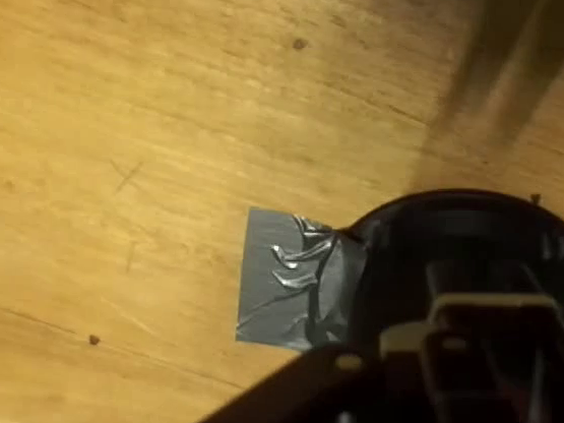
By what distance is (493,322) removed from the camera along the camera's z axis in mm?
145

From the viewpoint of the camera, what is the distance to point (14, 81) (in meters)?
0.257

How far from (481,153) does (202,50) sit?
0.095m

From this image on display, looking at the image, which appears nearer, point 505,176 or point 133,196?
point 505,176

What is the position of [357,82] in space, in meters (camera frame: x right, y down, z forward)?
(0.024, -0.040, 0.233)

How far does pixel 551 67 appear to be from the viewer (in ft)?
0.712

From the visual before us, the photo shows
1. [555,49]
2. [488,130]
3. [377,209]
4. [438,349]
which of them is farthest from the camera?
[377,209]

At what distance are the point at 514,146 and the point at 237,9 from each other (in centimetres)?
9.7

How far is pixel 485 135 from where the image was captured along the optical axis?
235mm

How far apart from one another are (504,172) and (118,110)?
131 mm

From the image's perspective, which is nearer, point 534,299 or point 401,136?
point 534,299

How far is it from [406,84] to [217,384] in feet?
0.562

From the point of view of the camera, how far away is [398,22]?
0.716 feet

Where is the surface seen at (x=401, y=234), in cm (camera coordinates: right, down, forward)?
(4.2, 0.8, 25.4)

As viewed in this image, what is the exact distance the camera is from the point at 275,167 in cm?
25.8

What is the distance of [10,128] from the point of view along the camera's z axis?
26.9cm

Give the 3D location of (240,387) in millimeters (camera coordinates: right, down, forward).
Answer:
(-18, 78, 335)

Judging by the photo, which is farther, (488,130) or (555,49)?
(488,130)

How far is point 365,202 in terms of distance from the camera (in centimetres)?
26.0

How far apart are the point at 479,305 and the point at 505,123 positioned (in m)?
0.103

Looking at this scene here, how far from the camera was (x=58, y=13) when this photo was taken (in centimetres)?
23.9

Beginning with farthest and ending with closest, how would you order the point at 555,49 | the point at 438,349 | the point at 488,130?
1. the point at 488,130
2. the point at 555,49
3. the point at 438,349
